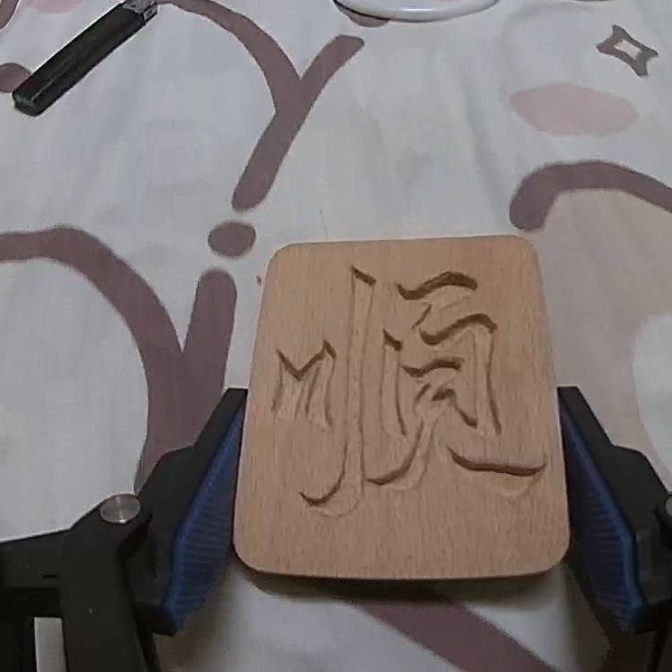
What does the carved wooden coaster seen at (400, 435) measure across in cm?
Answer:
6 cm
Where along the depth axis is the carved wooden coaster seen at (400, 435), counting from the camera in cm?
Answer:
10 cm
